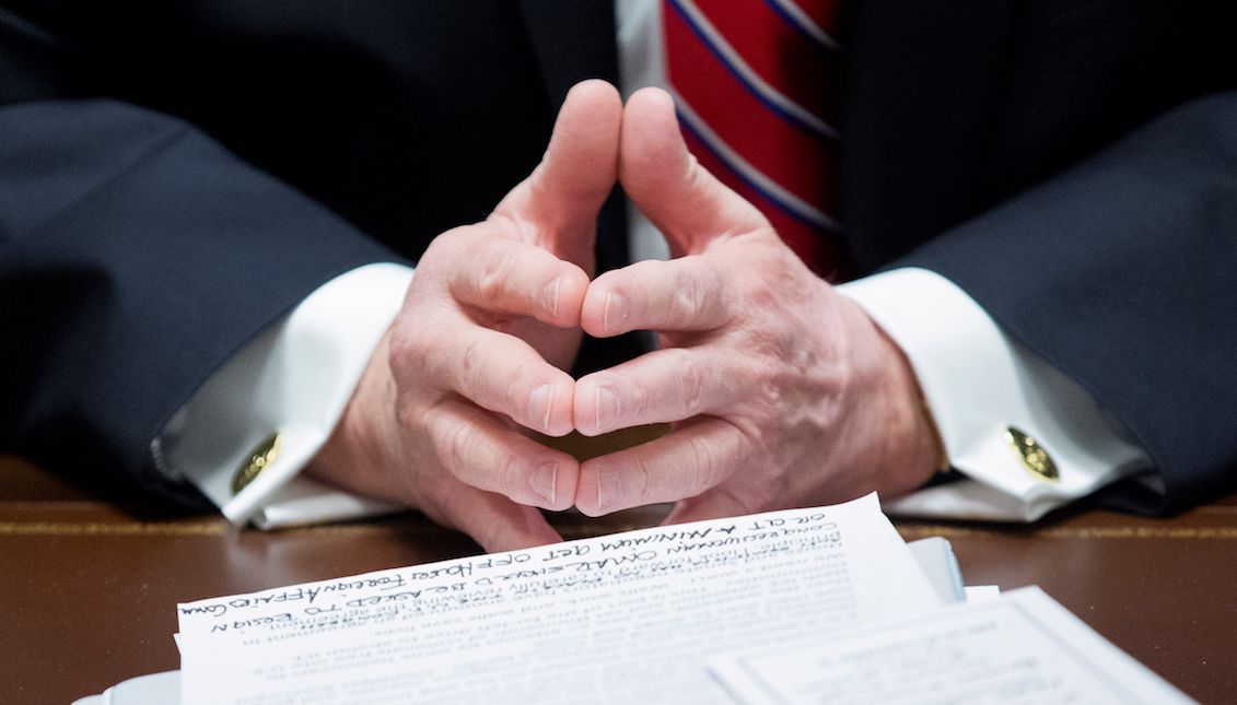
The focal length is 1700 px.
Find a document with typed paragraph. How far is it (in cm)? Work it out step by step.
Position in the image: (556, 619)
Edge pixels: (185, 661), (921, 570)
Span in pixels = sqrt((921 - 185)^2 + (661 - 570)^2) = 742 px
Actual span: about 21.3 cm
Distance = focal length * actual span / span in pixels = 1700 * 21.3 / 742 = 48.8 cm
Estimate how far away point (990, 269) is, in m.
0.671
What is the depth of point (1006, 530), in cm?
61.8
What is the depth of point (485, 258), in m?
0.565
